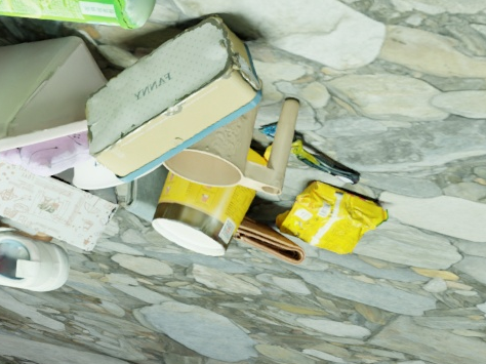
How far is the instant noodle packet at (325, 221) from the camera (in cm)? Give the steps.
Edges: (277, 223), (387, 214)
Actual size ≈ 13.9 cm
Apparent size = √((387 - 277)² + (223 - 214)²) = 110 px
Focal length ≈ 940 px
Depth = focal length × actual size / apparent size = 940 × 13.9 / 110 = 118.8 cm
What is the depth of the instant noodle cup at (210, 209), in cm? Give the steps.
Edges: (158, 197), (241, 221)
Actual size ≈ 10.2 cm
Apparent size = √((241 - 158)² + (221 - 197)²) = 86 px
Depth = focal length × actual size / apparent size = 940 × 10.2 / 86 = 111.5 cm
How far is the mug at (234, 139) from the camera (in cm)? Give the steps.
Edges: (164, 163), (288, 163)
Actual size ≈ 12.5 cm
Apparent size = 288 - 164 = 124 px
Depth = focal length × actual size / apparent size = 940 × 12.5 / 124 = 94.8 cm
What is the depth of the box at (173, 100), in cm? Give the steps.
Edges: (89, 151), (248, 52)
Actual size ≈ 17.7 cm
Apparent size = √((248 - 89)² + (151 - 52)²) = 187 px
Depth = focal length × actual size / apparent size = 940 × 17.7 / 187 = 89.0 cm
